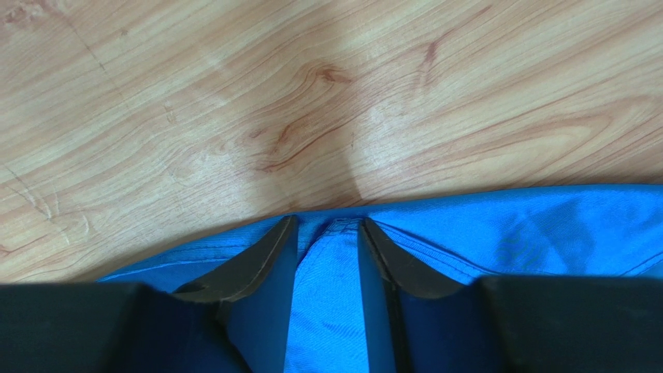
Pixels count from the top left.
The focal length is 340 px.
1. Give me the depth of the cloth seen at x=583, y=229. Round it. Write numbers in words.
Sixteen centimetres.
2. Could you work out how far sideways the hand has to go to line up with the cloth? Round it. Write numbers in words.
Right: thirteen centimetres.
